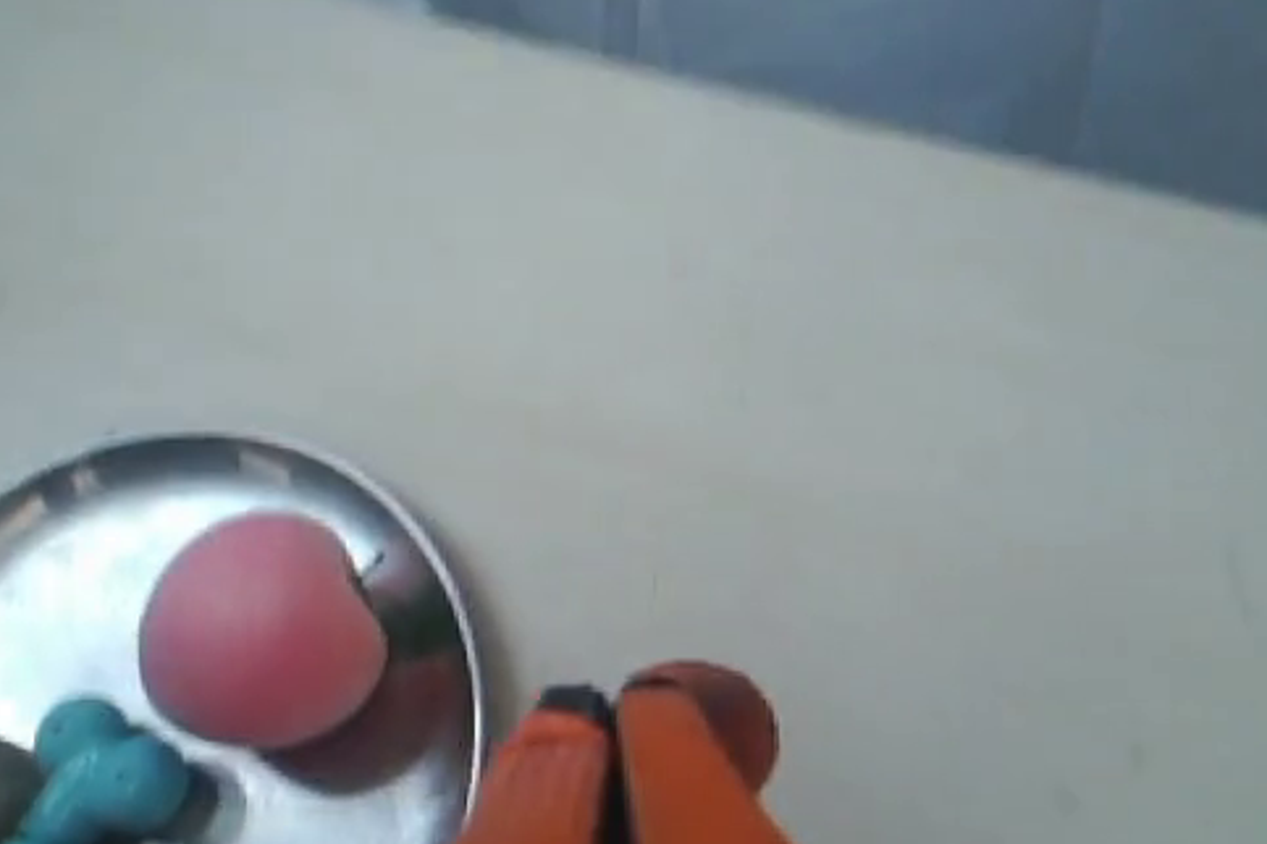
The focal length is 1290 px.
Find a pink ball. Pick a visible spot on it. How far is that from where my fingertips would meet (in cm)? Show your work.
Where the fingertips would meet: pixel (614, 776), depth ≈ 12.0 cm
Pink ball: pixel (266, 627), depth ≈ 40.8 cm
Forward = object depth − fingertip depth = 40.8 − 12.0 = 28.8 cm
Right of the fingertips ≈ -11.1 cm
Down from the fingertips ≈ 2.9 cm
Total distance = √(forward² + right² + down²) = √(28.8² + (-11.1)² + 2.9²) = 31.0 cm
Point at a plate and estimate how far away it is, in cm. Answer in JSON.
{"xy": [22, 567], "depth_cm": 50.1}
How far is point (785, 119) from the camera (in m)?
0.537
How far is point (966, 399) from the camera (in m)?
0.465
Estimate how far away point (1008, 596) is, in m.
0.431
